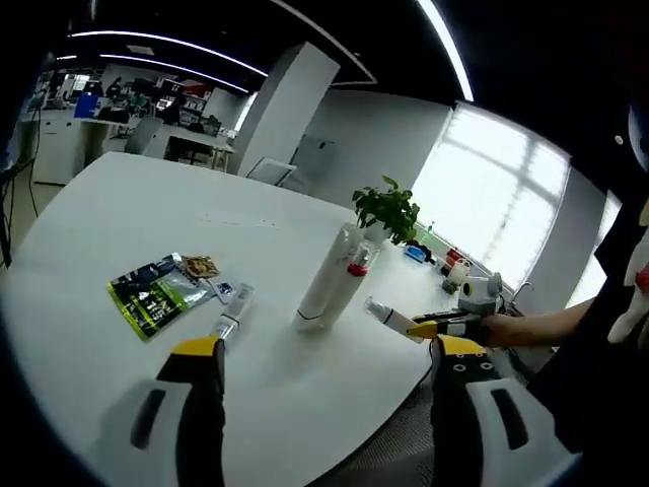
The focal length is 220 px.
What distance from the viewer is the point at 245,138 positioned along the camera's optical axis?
8.428 ft

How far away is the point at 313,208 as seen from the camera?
1.18m

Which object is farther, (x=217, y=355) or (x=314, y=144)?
(x=314, y=144)

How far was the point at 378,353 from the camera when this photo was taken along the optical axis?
35.6 cm

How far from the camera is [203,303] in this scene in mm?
275

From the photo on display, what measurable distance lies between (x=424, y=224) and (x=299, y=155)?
2.61 metres

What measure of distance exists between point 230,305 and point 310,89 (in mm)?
3214

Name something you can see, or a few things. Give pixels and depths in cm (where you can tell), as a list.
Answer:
- small tube (229, 317): 24.9 cm
- tall white bottle (330, 279): 29.4 cm
- white table (122, 223)
- green sachet (157, 294): 22.8 cm
- small bottle (390, 318): 31.9 cm

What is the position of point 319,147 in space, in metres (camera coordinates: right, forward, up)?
(-0.159, 3.485, 1.655)

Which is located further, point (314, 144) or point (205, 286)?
point (314, 144)

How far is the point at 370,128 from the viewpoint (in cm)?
290.4

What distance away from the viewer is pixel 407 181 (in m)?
2.55

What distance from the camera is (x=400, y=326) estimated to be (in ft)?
1.04

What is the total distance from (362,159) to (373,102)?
42.16 inches

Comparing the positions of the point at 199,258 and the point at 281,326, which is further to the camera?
the point at 199,258

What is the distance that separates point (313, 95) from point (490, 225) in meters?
2.91

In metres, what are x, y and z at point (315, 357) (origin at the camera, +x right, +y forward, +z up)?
(-0.020, 0.291, -0.174)

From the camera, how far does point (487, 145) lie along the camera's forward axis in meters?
1.88
